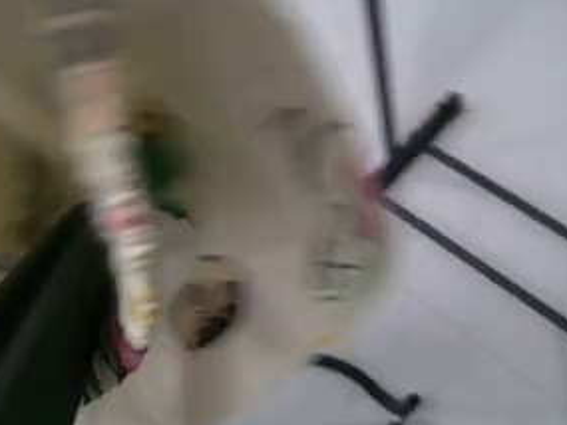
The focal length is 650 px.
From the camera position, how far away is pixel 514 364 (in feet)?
3.329

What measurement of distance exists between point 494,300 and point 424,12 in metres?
0.692

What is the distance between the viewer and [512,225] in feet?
3.701

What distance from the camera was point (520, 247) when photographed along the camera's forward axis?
1105 mm

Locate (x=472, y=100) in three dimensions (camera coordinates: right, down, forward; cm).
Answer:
(38.3, -22.8, 128.1)

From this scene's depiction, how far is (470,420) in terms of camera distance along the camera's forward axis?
990 millimetres

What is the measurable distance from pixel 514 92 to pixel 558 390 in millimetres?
600

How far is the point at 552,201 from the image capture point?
113.7 cm

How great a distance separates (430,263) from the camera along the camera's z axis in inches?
44.35

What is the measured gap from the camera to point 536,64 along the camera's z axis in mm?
1290

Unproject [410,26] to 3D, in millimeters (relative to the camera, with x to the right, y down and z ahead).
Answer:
(281, -411, 1406)

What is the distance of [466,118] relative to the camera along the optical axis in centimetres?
126.3

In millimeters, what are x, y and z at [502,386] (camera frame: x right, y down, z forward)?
(353, 281, 1002)

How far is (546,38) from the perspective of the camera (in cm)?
131.3
